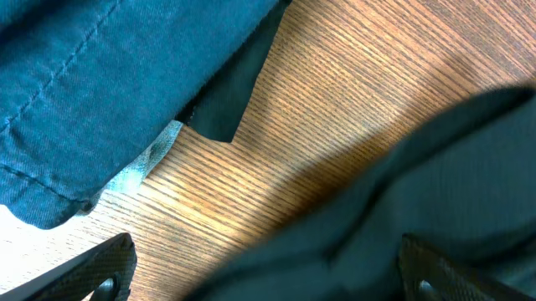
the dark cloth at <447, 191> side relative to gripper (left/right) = right
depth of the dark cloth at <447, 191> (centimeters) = 13.9
